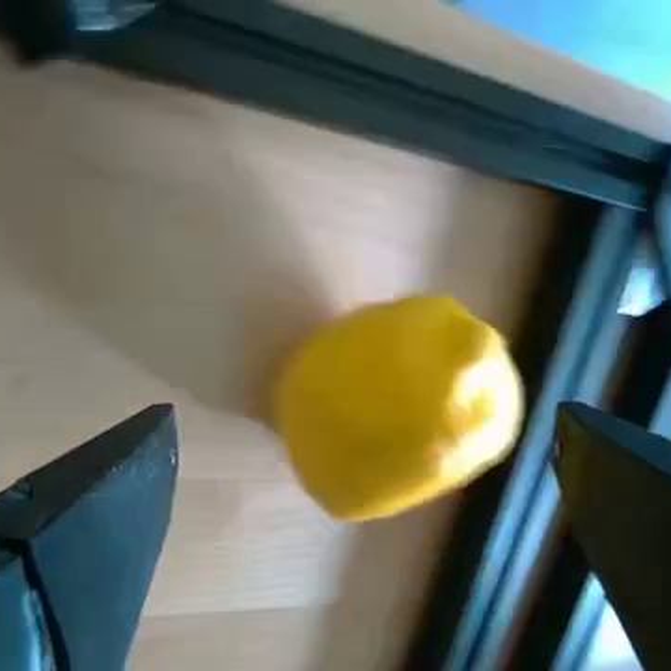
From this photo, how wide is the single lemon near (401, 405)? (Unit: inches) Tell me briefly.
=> Looks like 2.2 inches.
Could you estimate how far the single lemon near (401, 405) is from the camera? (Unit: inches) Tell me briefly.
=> Depth: 5.1 inches.
